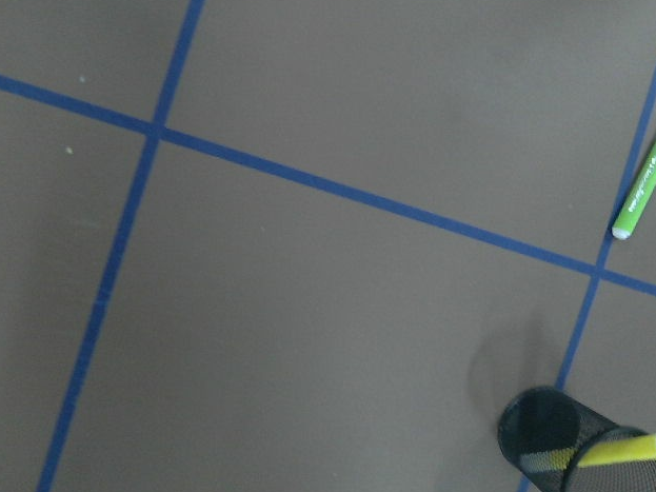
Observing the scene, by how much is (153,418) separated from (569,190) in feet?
1.316

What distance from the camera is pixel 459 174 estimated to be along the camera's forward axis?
41.4 centimetres

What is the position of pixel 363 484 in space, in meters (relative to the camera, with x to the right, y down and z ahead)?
(0.031, 0.206, 0.423)

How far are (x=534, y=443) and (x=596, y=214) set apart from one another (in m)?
0.208

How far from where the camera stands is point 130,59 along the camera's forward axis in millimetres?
358

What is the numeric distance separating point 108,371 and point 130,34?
25.3cm

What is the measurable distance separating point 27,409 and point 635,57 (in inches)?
23.01

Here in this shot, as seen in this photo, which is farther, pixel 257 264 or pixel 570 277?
pixel 570 277

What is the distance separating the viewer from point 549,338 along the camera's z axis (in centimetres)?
44.4

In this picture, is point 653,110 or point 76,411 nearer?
point 76,411

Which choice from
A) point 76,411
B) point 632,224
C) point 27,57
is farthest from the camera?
point 632,224

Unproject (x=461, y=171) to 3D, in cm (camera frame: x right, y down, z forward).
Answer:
(11.3, -6.3, 41.4)

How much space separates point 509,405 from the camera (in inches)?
17.39

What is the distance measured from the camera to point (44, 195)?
35.6cm

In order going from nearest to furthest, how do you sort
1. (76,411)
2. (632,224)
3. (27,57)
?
(27,57) → (76,411) → (632,224)

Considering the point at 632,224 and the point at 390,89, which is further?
the point at 632,224

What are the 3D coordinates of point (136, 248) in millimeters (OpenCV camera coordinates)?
(-146, 2, 371)

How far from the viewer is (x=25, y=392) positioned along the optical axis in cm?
36.5

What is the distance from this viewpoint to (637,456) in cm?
35.0

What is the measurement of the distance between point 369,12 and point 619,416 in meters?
0.434

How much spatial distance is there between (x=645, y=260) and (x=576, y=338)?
9.9 centimetres

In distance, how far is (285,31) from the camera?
14.84 inches

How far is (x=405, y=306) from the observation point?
1.363ft
